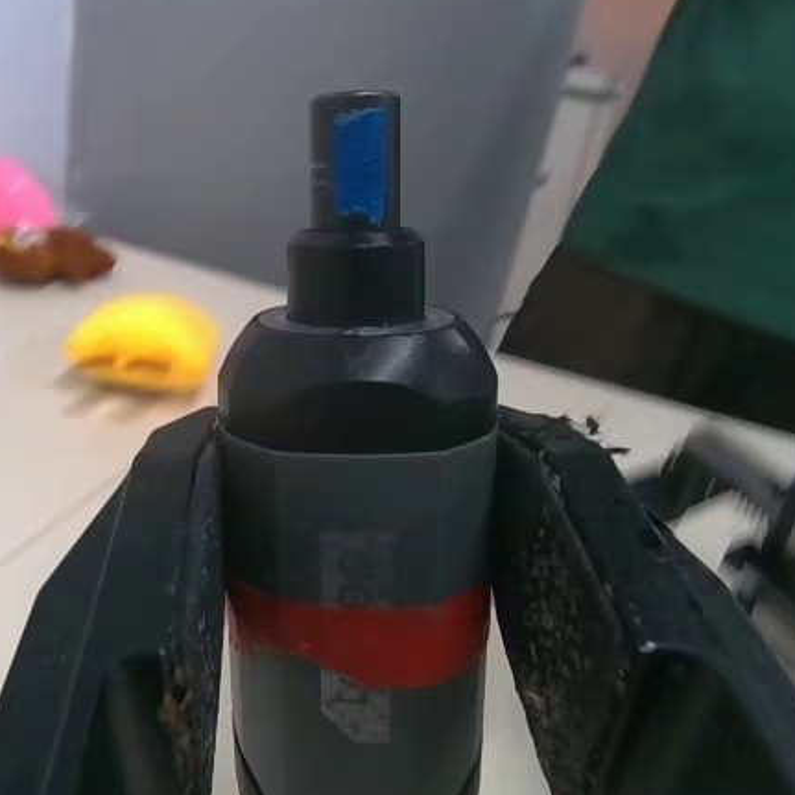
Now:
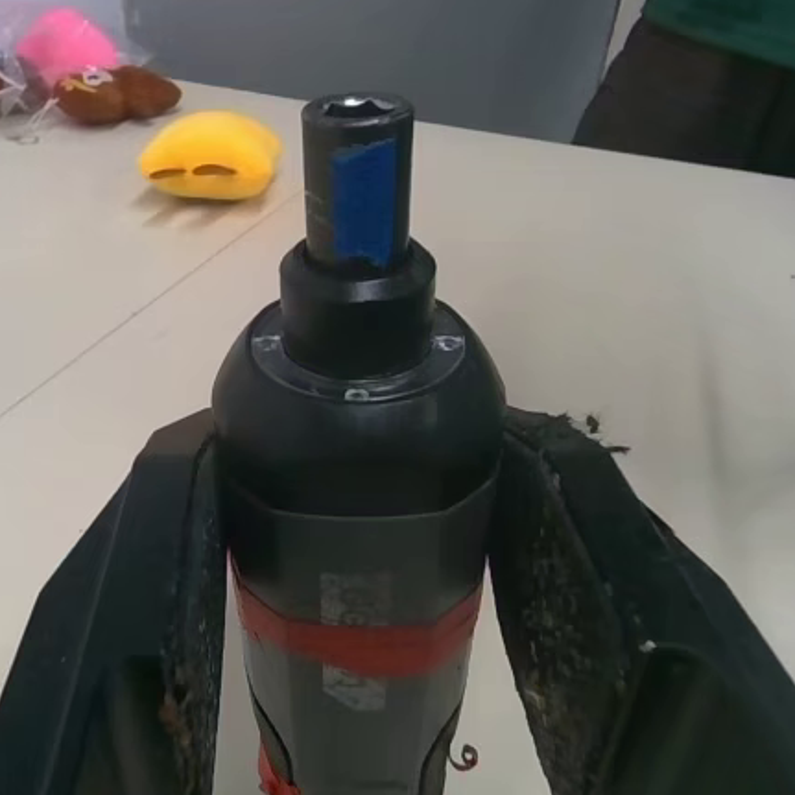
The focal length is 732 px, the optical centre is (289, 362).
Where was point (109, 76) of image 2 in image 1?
[42, 236]
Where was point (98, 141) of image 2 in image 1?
[23, 304]
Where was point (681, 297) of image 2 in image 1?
hidden
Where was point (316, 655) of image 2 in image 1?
on the gripper
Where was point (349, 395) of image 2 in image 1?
moved
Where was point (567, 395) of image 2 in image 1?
hidden
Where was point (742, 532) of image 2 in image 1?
out of view
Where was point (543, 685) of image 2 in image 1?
on the gripper
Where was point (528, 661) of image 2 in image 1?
on the gripper
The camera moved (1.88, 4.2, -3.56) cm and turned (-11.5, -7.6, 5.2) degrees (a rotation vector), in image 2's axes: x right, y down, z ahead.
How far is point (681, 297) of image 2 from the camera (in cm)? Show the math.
Match in image 1: hidden, so can't triangulate
Depth by eye ≈ 40.2 cm
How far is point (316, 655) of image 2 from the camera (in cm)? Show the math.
Match in image 1: it moves with the camera, so can't triangulate
Depth by eye ≈ 8.7 cm
